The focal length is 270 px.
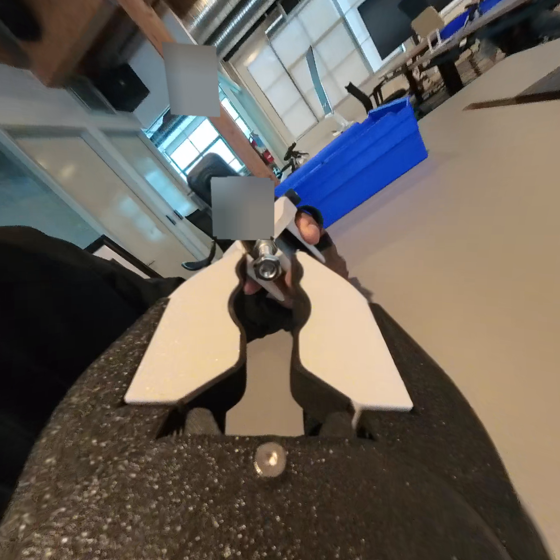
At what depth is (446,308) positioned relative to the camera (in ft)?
0.71

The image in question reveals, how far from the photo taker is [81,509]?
4.2 cm

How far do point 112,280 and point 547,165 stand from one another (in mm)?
532

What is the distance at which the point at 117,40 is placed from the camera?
3268 mm

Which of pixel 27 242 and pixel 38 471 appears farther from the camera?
pixel 27 242

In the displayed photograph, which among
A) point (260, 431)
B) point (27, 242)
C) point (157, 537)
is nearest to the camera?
point (157, 537)

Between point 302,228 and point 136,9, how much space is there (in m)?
3.45

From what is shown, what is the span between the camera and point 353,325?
84mm

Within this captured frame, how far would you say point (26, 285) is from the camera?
291mm

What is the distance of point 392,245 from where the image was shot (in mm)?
331

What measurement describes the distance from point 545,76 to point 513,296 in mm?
456

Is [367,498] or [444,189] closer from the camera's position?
[367,498]

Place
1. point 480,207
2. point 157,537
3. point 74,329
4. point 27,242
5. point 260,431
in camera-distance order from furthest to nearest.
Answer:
point 27,242 > point 74,329 > point 480,207 > point 260,431 > point 157,537

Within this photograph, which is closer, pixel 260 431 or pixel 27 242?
pixel 260 431

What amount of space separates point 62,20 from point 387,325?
3907 millimetres

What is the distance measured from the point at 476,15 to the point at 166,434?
396.4 cm

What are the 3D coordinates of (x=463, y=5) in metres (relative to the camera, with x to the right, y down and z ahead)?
(3.081, -4.638, 4.484)

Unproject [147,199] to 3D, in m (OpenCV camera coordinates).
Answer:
(-1.609, -0.980, 3.136)

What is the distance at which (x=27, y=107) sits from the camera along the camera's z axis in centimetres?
224.8

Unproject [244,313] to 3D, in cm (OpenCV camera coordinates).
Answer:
(-4.9, 4.5, 36.3)

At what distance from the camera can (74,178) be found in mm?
2422

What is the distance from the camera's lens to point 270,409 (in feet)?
0.83

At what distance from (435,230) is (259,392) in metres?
0.26
